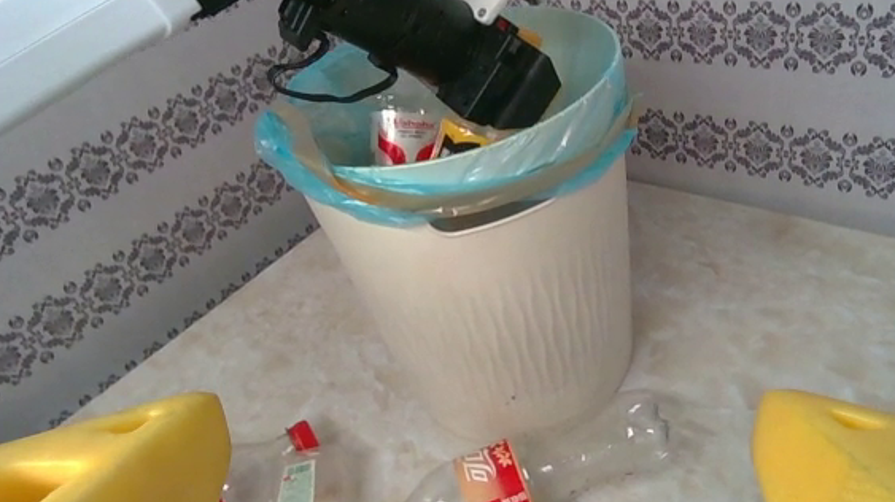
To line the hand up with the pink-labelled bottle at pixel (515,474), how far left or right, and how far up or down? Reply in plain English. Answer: You'd go 2.1 cm right and 30.7 cm down.
